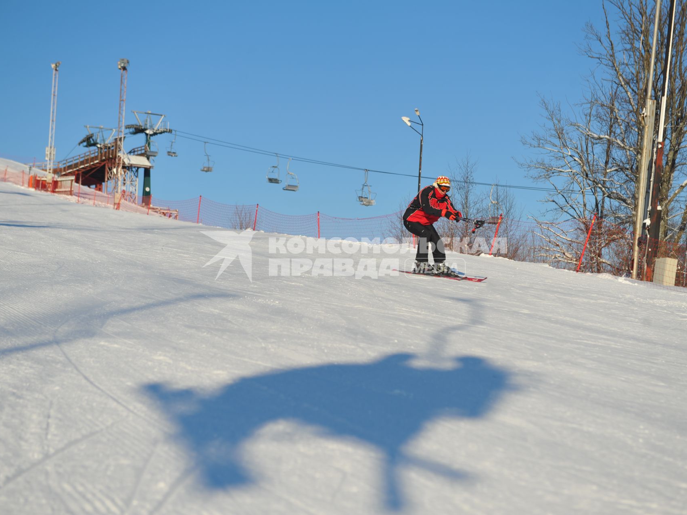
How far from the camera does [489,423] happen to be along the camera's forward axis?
10.2 ft

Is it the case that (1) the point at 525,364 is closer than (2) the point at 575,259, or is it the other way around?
(1) the point at 525,364

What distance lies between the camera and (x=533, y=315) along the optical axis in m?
6.76

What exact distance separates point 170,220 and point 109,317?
56.0 ft

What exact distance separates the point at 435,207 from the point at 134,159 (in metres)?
54.0

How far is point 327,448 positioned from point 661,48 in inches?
1011

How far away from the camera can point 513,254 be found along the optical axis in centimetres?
2343

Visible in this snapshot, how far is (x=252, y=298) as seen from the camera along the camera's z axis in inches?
242

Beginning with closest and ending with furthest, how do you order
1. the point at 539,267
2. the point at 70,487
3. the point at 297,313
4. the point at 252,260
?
the point at 70,487
the point at 297,313
the point at 252,260
the point at 539,267

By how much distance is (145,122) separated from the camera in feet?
202

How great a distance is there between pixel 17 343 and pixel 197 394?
1635 millimetres

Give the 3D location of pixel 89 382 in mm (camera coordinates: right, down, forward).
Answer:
(-1499, 742, 3247)

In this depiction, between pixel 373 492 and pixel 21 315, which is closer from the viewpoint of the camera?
pixel 373 492

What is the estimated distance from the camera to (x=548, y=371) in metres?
4.18

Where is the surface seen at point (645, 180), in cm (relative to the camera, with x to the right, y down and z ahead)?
(959, -245, 1718)

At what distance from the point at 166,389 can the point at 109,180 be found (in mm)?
60026

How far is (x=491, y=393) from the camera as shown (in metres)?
3.60

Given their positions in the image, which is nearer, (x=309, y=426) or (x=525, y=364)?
(x=309, y=426)

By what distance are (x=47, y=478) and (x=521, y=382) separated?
2.94 m

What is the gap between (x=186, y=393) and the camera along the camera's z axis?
10.5 feet

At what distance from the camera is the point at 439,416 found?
124 inches

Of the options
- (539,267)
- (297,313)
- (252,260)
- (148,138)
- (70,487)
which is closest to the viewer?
(70,487)

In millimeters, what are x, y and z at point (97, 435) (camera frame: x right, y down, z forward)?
(-1194, 862, 2662)
